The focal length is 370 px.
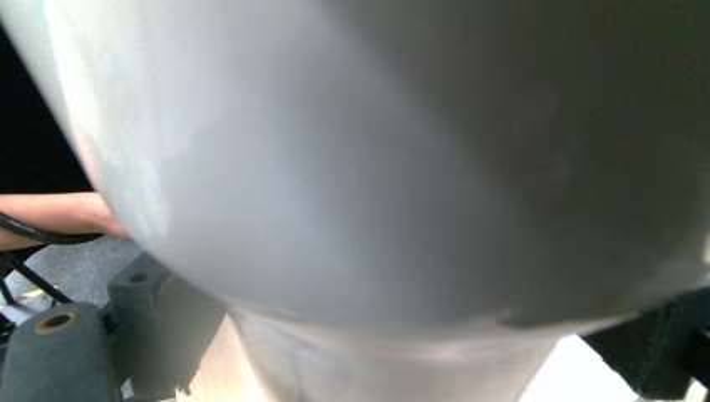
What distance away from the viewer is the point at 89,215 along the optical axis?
0.369 meters

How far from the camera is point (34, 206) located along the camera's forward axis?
14.35 inches

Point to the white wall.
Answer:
[352, 168]
